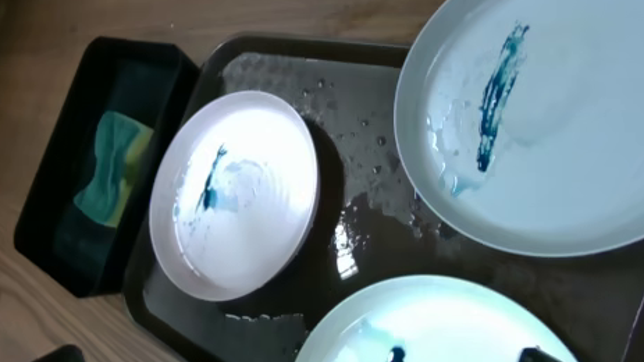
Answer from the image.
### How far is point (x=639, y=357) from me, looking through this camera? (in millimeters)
237 mm.

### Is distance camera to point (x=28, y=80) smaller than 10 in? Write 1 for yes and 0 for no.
0

